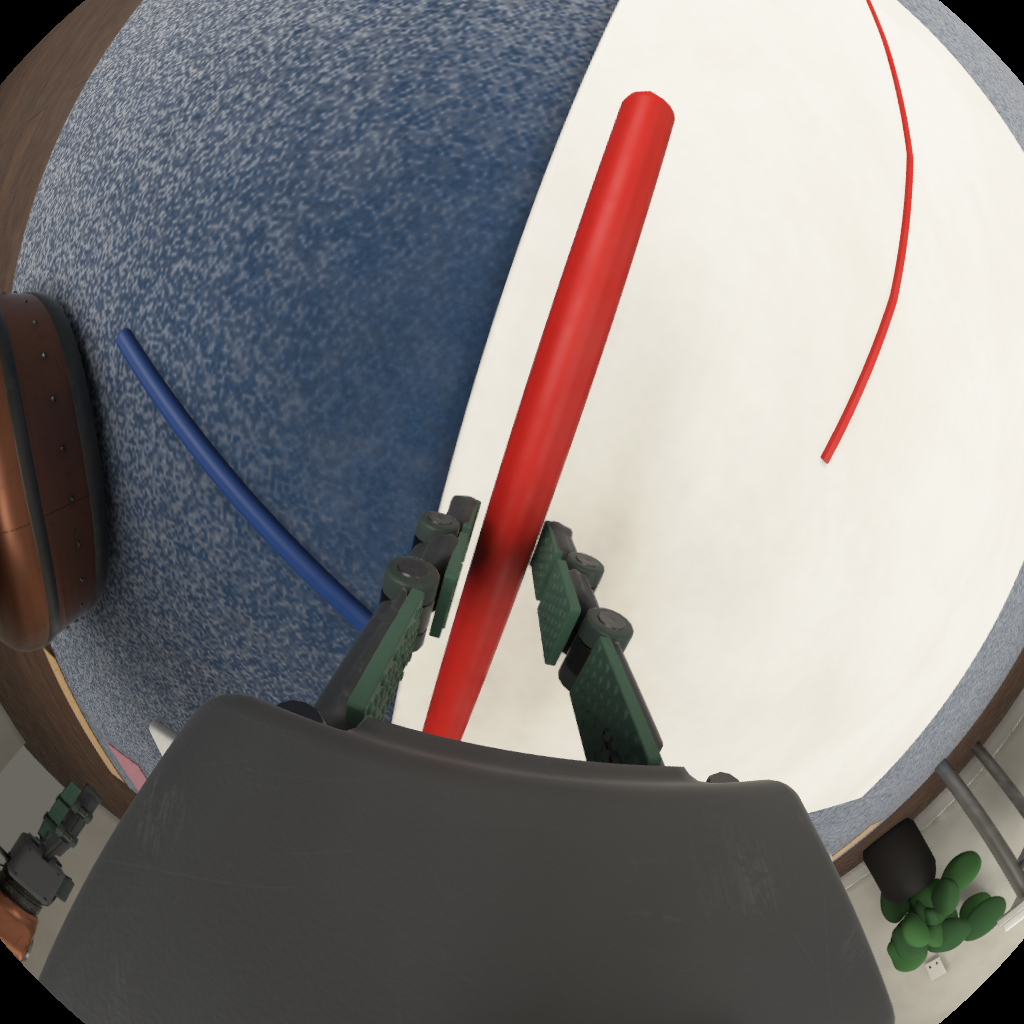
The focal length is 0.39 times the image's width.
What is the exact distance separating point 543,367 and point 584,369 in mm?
15

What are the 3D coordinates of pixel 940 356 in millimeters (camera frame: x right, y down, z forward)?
(501, -182, 249)

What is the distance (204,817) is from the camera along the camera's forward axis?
0.071 ft

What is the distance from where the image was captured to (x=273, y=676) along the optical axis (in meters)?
0.41

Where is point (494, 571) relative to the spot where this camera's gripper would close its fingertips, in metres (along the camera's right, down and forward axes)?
(-0.005, 0.008, -0.002)

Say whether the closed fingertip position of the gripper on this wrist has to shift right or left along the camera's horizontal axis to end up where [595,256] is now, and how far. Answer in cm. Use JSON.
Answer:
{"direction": "right", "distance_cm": 3.3}

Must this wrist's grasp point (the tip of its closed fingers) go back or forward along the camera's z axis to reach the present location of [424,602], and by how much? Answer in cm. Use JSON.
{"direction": "back", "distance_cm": 6.3}

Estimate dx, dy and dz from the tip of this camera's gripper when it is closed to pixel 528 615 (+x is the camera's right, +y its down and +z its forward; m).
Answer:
(0.017, 0.074, 0.176)

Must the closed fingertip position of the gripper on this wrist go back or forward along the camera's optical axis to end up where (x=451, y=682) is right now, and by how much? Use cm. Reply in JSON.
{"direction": "forward", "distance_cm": 2.1}

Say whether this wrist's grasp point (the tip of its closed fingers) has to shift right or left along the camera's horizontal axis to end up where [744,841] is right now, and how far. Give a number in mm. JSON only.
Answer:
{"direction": "right", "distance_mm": 33}

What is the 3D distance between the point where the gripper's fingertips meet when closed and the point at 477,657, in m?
0.06

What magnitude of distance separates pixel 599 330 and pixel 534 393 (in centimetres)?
3.5

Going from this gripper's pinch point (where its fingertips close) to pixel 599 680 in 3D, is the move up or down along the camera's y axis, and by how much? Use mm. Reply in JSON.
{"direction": "down", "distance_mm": 27}

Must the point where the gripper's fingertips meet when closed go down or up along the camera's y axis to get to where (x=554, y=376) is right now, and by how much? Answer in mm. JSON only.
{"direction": "up", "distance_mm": 67}

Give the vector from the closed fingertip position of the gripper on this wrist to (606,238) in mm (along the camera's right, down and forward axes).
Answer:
(37, -118, -48)

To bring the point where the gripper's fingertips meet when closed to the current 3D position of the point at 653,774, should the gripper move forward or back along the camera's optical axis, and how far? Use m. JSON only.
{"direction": "back", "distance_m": 0.119}

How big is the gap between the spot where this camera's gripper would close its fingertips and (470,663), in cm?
6.1

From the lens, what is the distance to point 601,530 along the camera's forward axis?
0.32 m

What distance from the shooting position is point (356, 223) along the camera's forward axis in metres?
0.26

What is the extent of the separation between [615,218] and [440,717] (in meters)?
0.25
